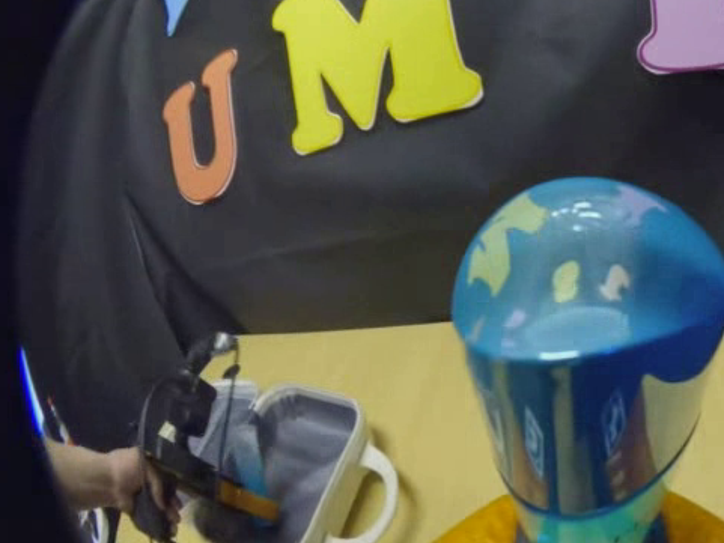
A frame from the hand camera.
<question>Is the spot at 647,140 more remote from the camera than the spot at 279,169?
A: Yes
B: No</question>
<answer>B: No</answer>
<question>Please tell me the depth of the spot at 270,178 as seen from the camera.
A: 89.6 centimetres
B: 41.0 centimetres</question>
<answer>A: 89.6 centimetres</answer>
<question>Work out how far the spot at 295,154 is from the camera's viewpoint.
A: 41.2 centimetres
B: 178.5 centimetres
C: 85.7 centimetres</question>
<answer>C: 85.7 centimetres</answer>
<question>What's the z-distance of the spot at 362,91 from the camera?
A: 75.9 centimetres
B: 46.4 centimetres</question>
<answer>A: 75.9 centimetres</answer>
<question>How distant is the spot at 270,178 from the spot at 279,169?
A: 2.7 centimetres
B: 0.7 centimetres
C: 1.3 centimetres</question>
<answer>A: 2.7 centimetres</answer>
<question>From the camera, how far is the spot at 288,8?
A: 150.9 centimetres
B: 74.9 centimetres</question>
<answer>B: 74.9 centimetres</answer>
